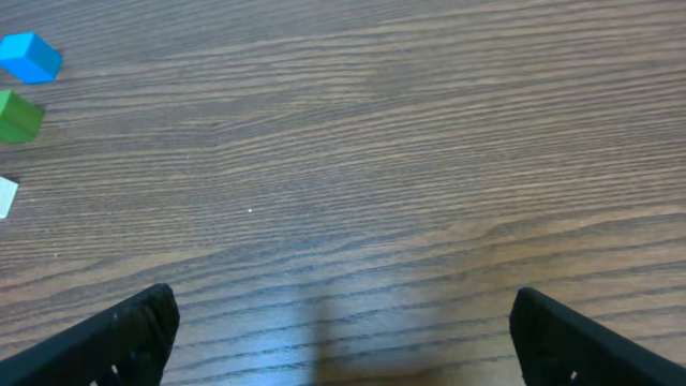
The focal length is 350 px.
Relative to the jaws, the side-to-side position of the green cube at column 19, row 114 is 23.7 centimeters left.
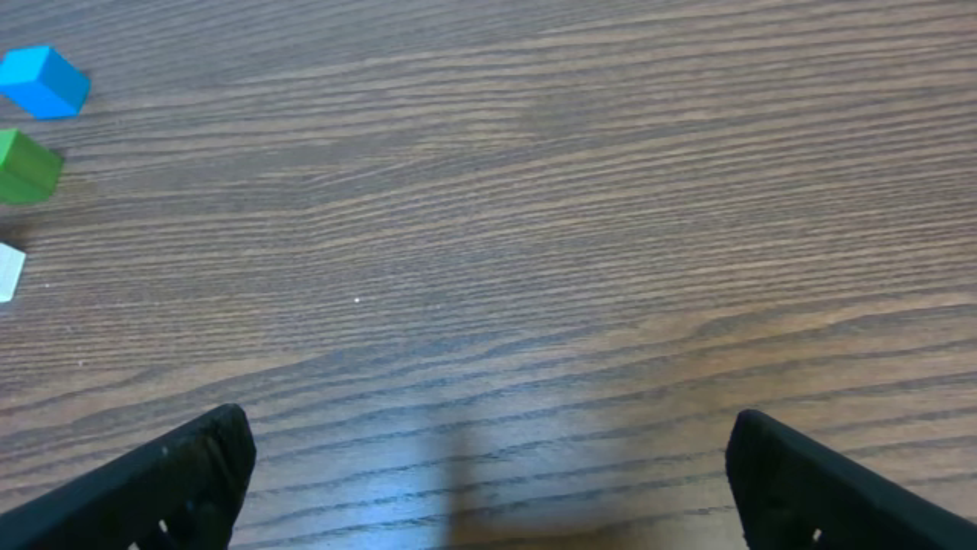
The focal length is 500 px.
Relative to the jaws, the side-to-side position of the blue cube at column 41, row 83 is 24.8 centimeters left.
